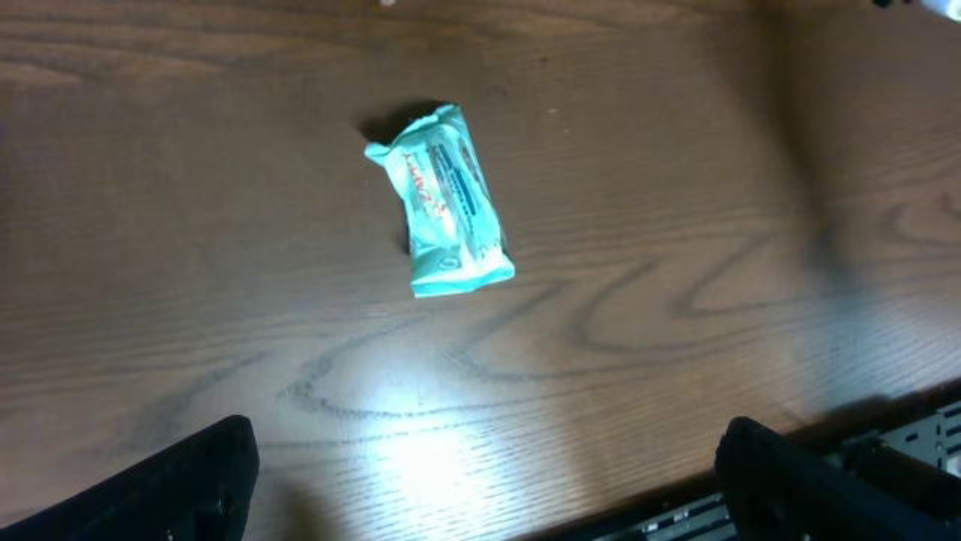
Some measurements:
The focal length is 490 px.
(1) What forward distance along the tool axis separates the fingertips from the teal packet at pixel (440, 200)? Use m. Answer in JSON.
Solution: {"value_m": 0.222}
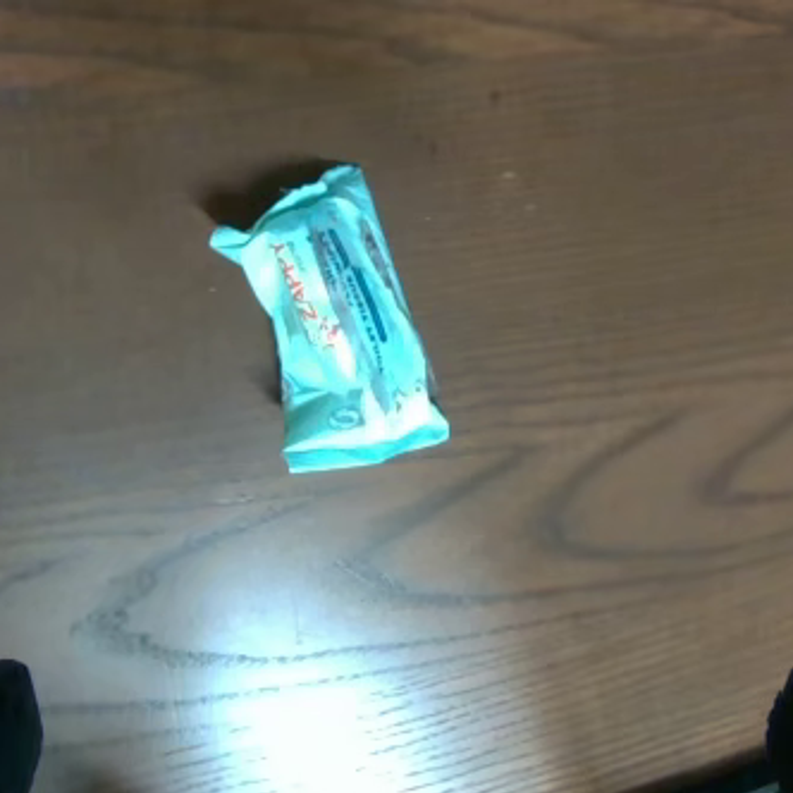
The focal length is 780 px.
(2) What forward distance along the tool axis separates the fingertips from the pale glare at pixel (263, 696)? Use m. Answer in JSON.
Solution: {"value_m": 0.197}
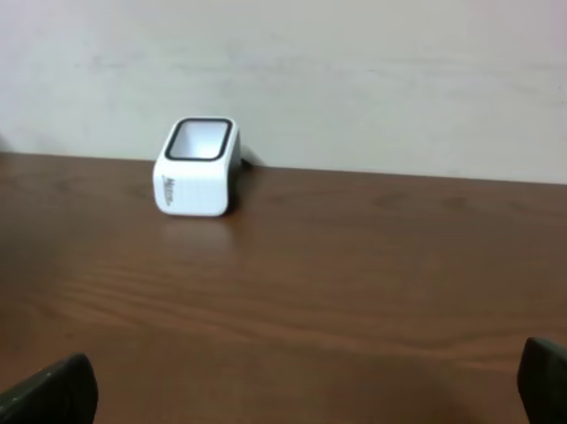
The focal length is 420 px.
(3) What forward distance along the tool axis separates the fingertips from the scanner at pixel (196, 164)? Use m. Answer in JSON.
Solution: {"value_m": 0.396}
